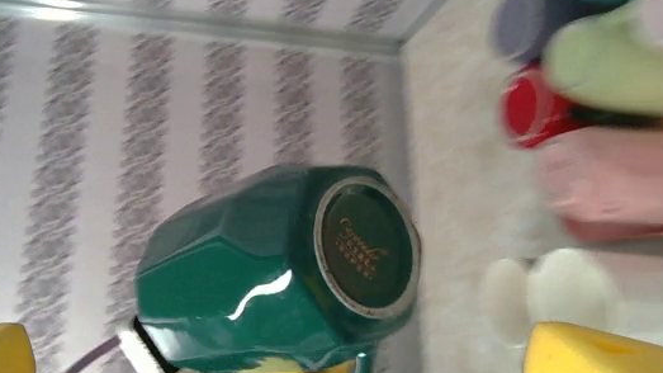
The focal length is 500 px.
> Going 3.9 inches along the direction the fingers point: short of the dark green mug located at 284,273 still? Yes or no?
No
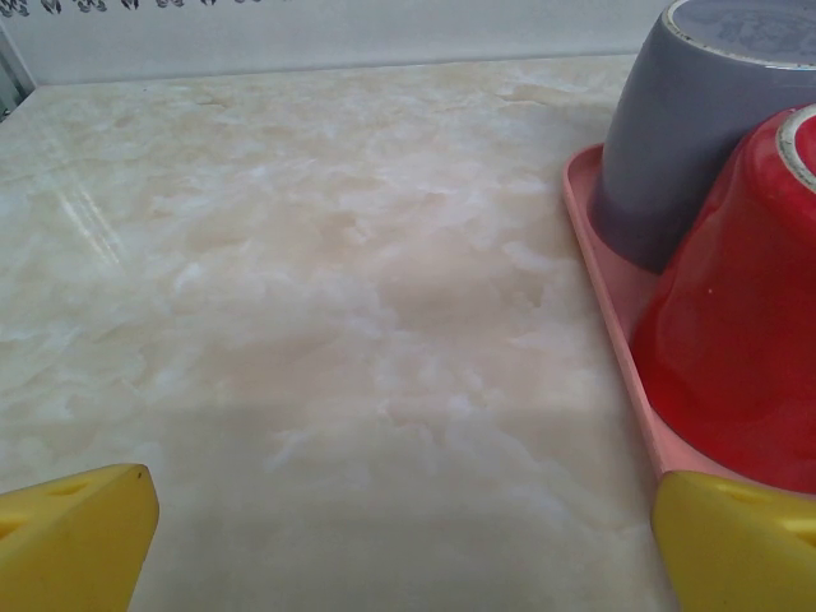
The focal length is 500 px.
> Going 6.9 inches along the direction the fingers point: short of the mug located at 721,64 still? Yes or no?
No
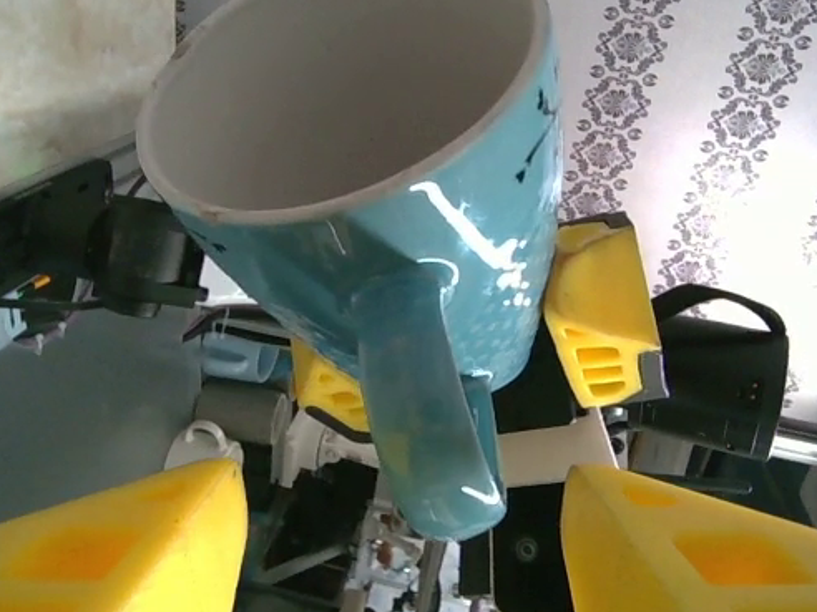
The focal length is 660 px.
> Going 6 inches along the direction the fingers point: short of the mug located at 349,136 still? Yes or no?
No
